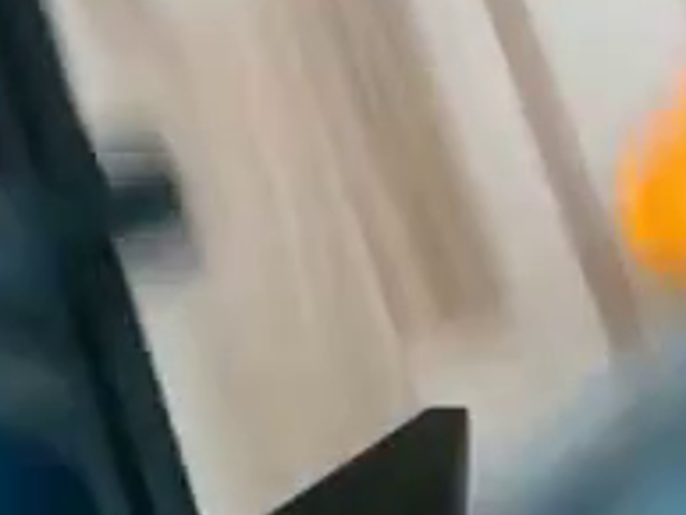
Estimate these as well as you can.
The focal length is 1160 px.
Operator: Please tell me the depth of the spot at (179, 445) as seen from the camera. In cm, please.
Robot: 27.0 cm or so.
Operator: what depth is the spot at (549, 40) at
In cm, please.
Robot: 25.6 cm or so.
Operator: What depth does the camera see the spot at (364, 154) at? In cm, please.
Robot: Its depth is about 26.5 cm.
